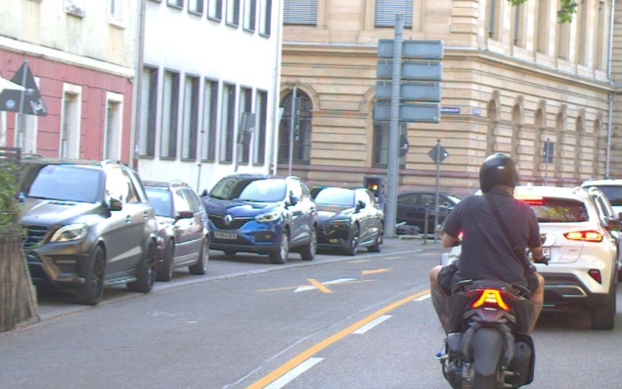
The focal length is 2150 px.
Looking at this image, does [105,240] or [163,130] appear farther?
[163,130]

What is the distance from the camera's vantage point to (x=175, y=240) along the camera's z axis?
28503mm

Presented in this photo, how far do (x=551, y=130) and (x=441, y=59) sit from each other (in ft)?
71.6

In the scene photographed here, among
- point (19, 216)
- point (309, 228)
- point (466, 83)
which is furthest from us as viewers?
point (466, 83)

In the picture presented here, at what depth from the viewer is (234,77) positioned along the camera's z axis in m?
53.4

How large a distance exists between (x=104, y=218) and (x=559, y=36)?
5539 centimetres

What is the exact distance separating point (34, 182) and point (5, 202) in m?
1.75

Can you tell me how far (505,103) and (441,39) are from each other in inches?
601

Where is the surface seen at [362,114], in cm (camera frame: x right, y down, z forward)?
(172, -263, 7171)

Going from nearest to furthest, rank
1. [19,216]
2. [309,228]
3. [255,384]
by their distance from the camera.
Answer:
[255,384]
[19,216]
[309,228]

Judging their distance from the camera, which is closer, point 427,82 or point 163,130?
point 163,130

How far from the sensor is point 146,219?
88.0 feet

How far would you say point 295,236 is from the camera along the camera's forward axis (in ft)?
128

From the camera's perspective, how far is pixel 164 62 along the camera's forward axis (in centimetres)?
4703

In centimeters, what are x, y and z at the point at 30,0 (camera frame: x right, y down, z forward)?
(-485, -333, 3736)

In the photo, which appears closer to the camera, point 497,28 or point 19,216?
point 19,216

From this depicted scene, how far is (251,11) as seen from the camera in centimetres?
5499

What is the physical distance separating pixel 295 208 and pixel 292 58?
802 inches

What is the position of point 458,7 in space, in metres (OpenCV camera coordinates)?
(4.84, -6.13, 70.98)

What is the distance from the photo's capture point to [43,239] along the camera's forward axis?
21.8m

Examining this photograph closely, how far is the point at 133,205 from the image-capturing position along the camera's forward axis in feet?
85.7

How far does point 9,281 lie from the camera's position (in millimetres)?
20714

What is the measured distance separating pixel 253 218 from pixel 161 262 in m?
10.9
